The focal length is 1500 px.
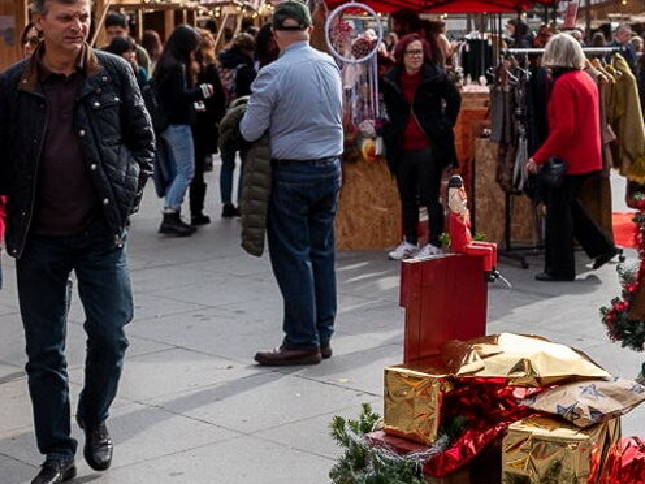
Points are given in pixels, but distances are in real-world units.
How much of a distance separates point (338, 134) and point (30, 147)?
2457 mm

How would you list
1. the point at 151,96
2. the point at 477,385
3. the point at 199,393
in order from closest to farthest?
the point at 477,385, the point at 199,393, the point at 151,96

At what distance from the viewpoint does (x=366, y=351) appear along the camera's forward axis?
26.4 ft

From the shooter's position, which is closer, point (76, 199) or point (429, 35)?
point (76, 199)

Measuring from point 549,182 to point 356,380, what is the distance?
3.33m

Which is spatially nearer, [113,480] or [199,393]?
[113,480]

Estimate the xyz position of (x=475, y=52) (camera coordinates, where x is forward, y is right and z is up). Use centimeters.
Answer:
(1580, 162, 201)

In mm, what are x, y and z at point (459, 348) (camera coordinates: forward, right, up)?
(4792, 439, -339)

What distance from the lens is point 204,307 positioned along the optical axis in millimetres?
9479

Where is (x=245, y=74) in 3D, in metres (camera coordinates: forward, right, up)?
(13.82, -0.71, 1.54)

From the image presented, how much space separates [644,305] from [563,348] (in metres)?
1.03

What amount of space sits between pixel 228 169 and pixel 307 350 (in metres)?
5.65

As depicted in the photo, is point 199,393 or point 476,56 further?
point 476,56

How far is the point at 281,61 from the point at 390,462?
3485 mm

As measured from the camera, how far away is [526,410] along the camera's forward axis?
4.44m

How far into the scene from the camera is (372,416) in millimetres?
4836

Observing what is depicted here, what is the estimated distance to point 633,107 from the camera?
1119cm

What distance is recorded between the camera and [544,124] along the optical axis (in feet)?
35.2

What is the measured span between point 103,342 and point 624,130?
6371mm

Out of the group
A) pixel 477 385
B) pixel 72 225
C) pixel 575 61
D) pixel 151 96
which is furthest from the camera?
pixel 151 96

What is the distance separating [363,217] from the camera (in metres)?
12.0

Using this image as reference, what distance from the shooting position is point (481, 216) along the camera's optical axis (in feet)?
38.2

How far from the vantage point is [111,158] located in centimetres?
559
